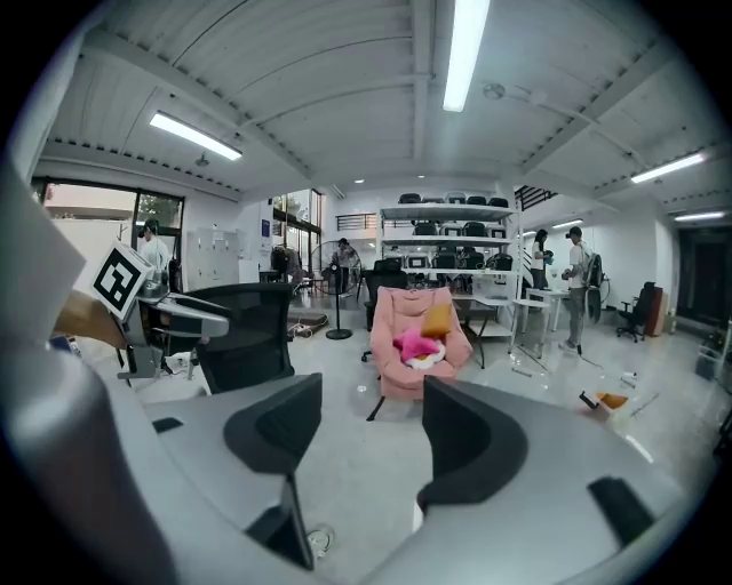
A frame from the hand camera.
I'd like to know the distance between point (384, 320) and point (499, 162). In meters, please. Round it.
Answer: 3.3
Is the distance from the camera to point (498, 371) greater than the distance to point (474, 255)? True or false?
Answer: False
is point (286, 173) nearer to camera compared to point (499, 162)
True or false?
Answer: False
